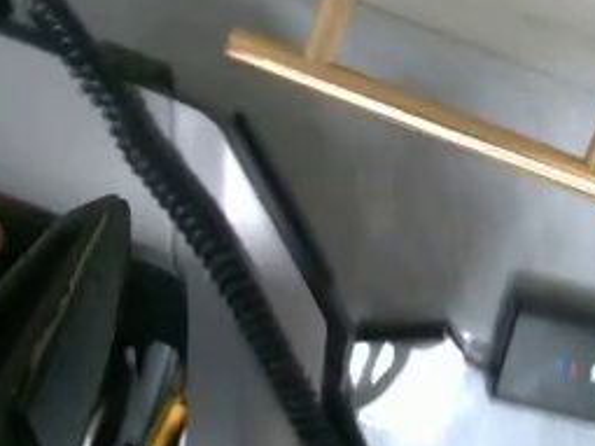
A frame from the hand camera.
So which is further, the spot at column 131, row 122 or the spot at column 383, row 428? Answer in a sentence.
Of the two, the spot at column 131, row 122 and the spot at column 383, row 428, the farther is the spot at column 383, row 428.
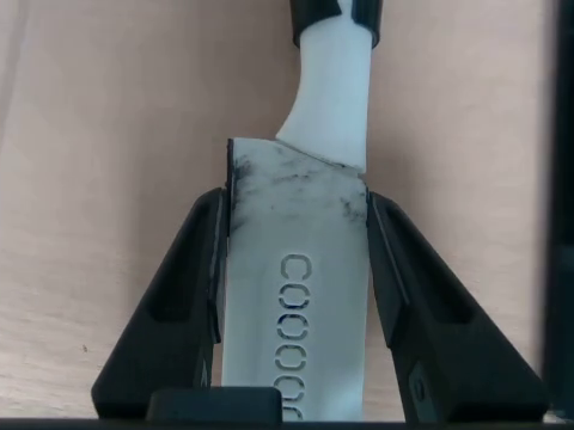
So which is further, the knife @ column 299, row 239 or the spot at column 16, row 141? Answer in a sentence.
Of the two, the knife @ column 299, row 239 and the spot at column 16, row 141, the farther is the spot at column 16, row 141.
